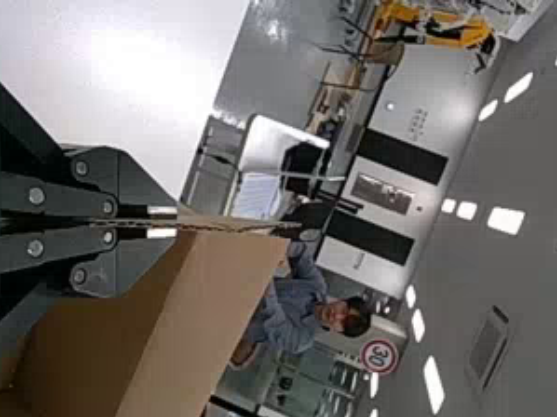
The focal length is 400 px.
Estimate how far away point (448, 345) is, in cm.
554.6
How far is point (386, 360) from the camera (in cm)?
487.2
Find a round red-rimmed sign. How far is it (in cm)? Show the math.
Pixel: (379, 350)
Endpoints: (362, 350), (397, 362)
Apparent size = √((397 - 362)² + (362 - 350)²) = 37 px
True size ≈ 45.5 cm
Depth = focal length × true size / apparent size = 400 × 45.5 / 37 = 491.9 cm
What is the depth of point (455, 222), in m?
8.260
